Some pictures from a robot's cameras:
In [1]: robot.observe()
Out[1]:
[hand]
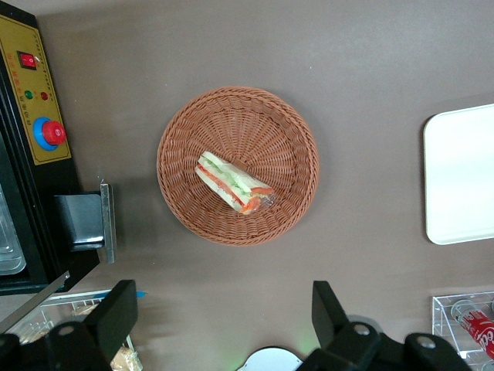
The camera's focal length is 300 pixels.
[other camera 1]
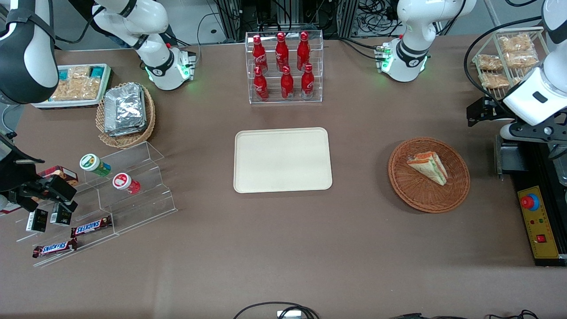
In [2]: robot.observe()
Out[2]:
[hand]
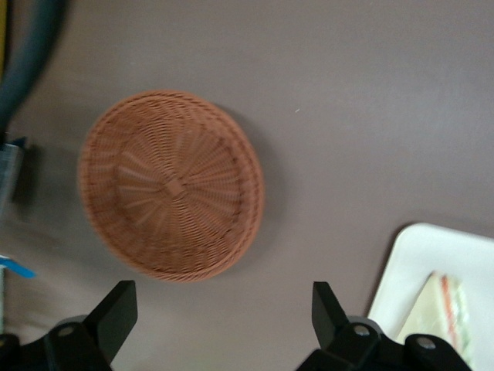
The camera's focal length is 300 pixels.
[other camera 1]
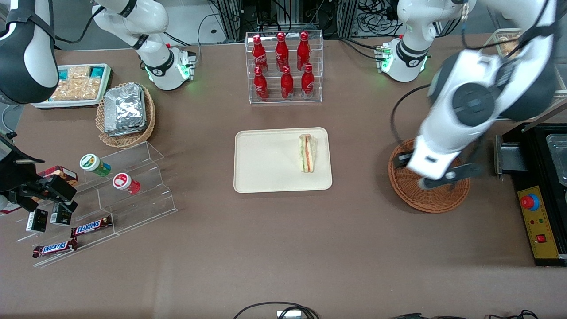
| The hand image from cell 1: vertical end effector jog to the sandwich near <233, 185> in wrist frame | 0.4 cm up |
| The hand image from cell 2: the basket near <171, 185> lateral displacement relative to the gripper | 11.1 cm left |
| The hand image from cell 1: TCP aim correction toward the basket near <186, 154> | 10.6 cm left and 4.9 cm up |
